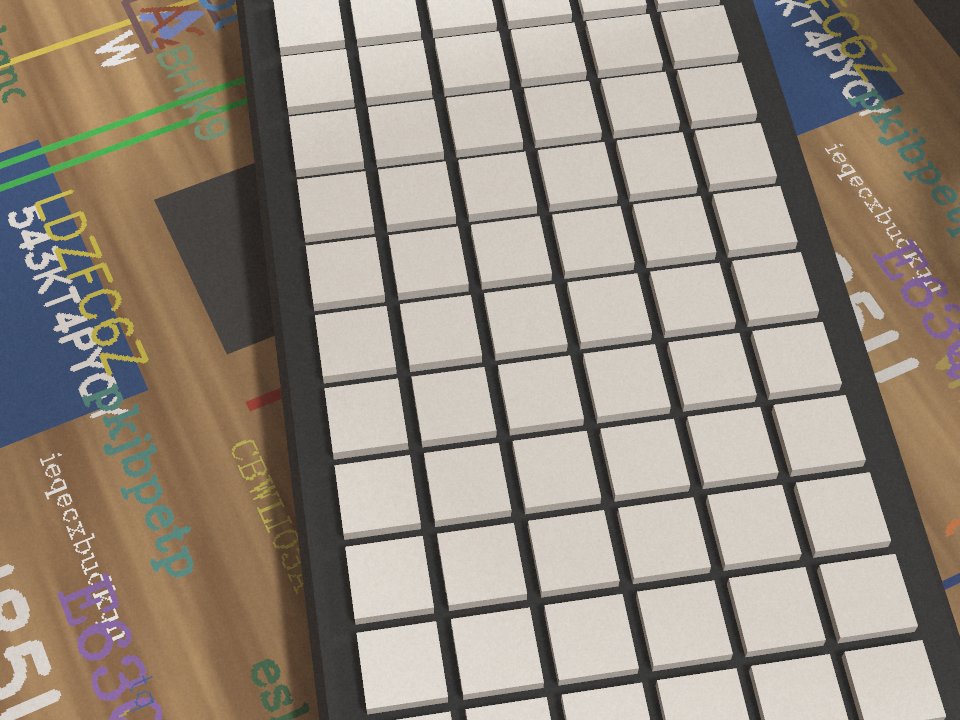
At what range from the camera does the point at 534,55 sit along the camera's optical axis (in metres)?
0.42

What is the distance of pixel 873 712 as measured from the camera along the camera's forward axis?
1.089 ft

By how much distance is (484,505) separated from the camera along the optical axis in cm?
35.4

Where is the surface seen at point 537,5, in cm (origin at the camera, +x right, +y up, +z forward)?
(1.4, 8.9, 42.7)

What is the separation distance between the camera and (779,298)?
1.252 feet

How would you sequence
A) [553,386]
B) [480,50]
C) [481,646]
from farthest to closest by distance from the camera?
[480,50] > [553,386] > [481,646]

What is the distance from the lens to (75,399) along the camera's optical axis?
1.268 ft

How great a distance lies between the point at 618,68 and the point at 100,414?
0.489 feet

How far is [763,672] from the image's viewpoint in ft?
1.10

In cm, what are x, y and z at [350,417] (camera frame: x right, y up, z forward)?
(-2.8, -1.2, 36.5)

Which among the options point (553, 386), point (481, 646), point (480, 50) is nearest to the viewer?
point (481, 646)

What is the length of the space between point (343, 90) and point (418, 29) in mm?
26

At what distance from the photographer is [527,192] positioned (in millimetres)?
396

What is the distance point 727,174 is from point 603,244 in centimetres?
3.6

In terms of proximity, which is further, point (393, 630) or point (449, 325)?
point (449, 325)

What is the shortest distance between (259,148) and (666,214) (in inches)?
3.86

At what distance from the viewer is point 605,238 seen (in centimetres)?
39.0

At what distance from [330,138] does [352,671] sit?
0.433ft

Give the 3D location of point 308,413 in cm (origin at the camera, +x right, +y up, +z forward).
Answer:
(-3.7, -1.2, 36.9)

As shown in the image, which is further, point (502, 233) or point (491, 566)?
point (502, 233)

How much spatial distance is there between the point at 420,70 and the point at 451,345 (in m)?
0.08

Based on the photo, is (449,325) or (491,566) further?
(449,325)

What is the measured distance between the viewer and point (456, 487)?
357 millimetres
